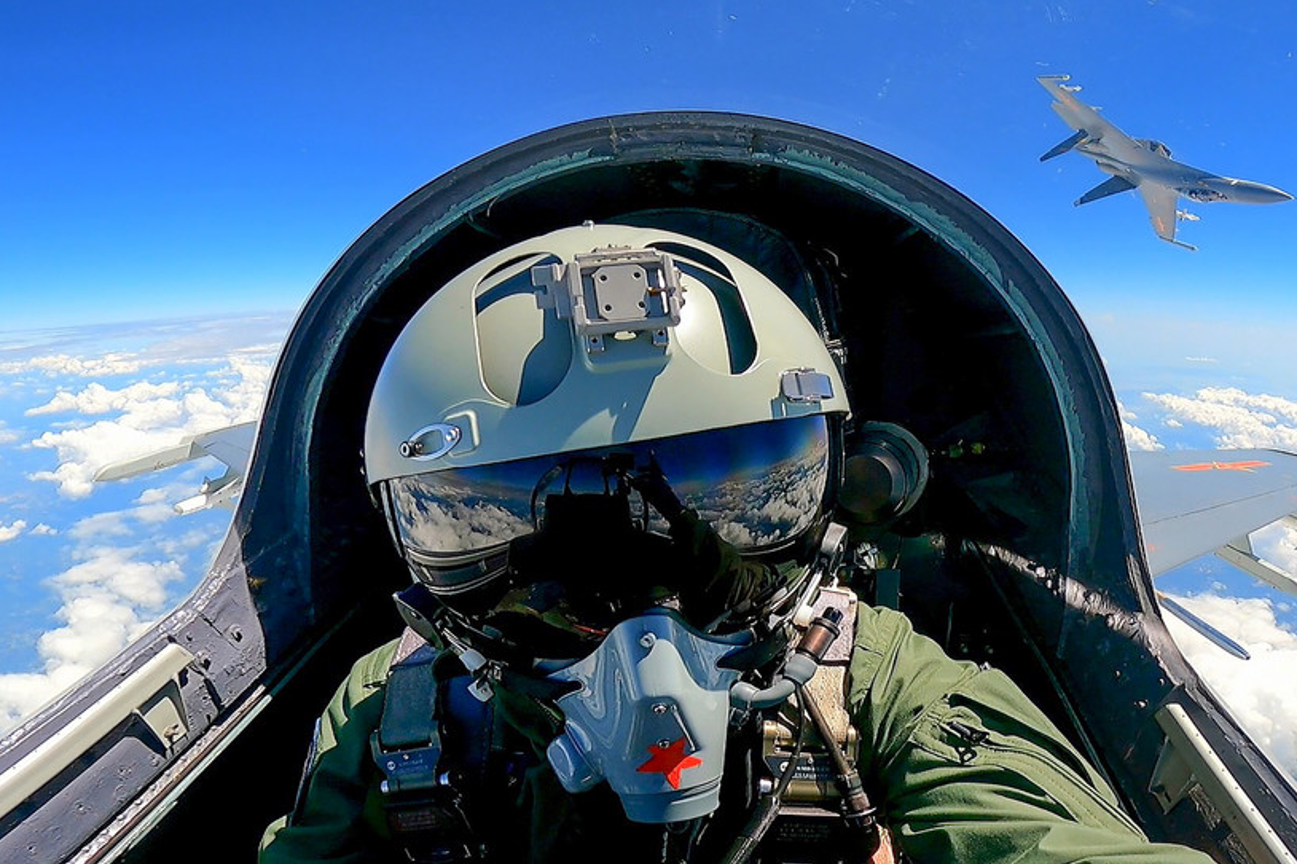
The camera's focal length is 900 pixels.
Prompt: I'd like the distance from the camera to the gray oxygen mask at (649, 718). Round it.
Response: Approximately 46 cm.

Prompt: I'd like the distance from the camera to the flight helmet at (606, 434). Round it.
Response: Approximately 47 cm.

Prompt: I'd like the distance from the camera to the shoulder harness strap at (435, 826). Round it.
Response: Approximately 51 cm.

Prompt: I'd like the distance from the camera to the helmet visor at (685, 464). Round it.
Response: Approximately 49 cm.

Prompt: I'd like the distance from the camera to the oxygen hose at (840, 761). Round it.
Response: Approximately 51 cm.

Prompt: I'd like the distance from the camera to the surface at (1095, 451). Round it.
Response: Approximately 73 cm.

